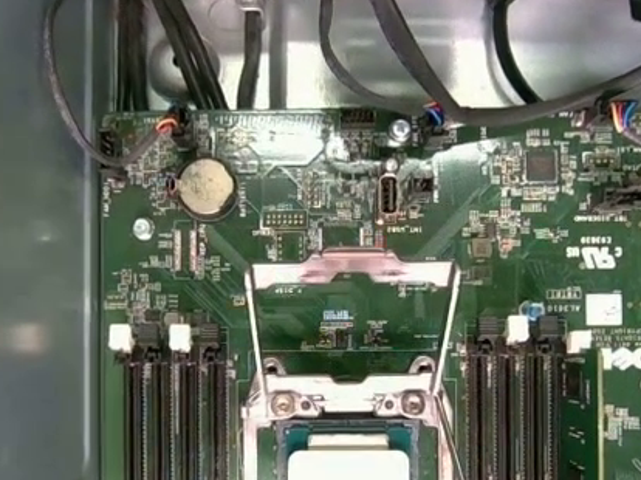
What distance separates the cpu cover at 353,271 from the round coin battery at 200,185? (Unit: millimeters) 63 mm
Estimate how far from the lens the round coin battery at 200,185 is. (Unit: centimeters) 21.9 cm
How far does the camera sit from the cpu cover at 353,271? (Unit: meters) 0.223 m
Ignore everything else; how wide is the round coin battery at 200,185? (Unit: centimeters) 2.3 cm
